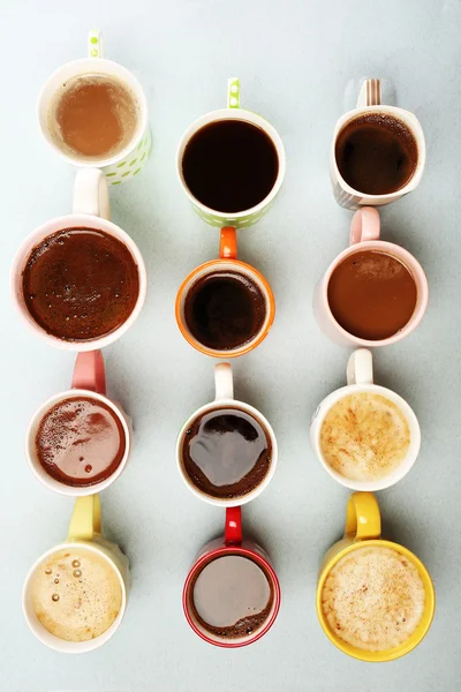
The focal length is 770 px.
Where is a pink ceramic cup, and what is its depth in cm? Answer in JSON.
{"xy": [361, 243], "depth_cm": 58.3}
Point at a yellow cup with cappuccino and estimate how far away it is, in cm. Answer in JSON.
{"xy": [372, 589], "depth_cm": 61.6}
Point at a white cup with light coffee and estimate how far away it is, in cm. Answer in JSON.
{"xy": [77, 586], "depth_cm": 61.1}
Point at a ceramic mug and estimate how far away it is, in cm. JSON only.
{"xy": [87, 219], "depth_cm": 56.7}
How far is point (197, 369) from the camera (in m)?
0.64
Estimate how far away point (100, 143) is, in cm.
59.6
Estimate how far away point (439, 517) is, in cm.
64.1
